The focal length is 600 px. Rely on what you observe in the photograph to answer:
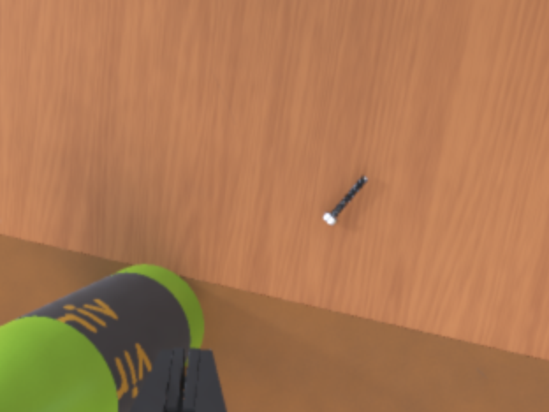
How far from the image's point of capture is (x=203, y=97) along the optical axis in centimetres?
22.5

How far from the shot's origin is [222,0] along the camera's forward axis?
0.219 meters

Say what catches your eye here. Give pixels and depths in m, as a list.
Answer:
- bottle (29, 404): 0.141 m
- bolt (344, 201): 0.213 m

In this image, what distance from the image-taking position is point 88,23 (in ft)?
0.760

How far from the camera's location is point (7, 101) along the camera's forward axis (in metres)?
0.244

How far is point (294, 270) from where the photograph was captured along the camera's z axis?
8.83 inches

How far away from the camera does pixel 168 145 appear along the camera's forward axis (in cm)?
23.0

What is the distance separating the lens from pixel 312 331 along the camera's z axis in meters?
0.225

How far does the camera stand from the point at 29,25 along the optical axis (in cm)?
23.8
